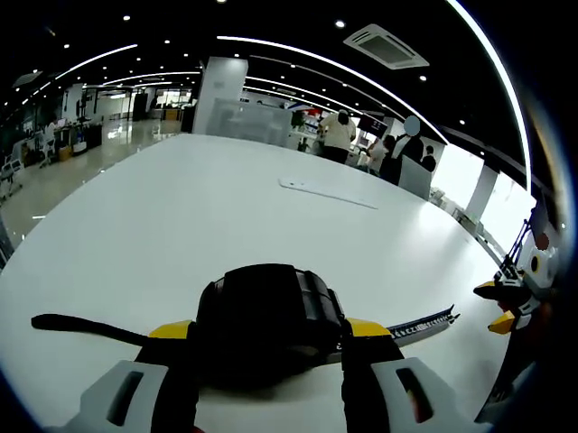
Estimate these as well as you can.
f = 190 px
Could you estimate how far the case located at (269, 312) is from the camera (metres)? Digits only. 0.075
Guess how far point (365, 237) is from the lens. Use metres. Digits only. 0.334
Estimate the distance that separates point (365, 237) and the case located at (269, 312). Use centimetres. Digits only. 30.8
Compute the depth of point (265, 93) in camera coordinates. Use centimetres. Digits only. 539.9
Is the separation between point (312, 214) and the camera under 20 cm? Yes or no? No
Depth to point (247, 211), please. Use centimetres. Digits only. 30.1
